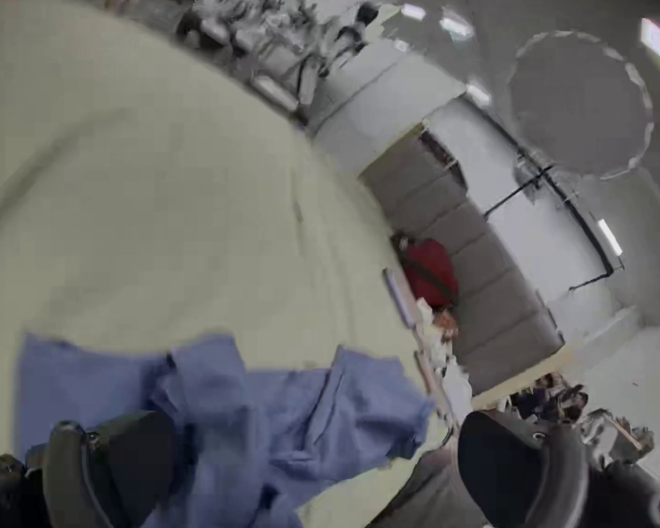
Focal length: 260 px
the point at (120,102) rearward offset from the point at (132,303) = 4 in
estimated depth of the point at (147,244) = 8 in
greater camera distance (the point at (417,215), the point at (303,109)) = the point at (303,109)
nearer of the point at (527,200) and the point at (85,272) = the point at (85,272)
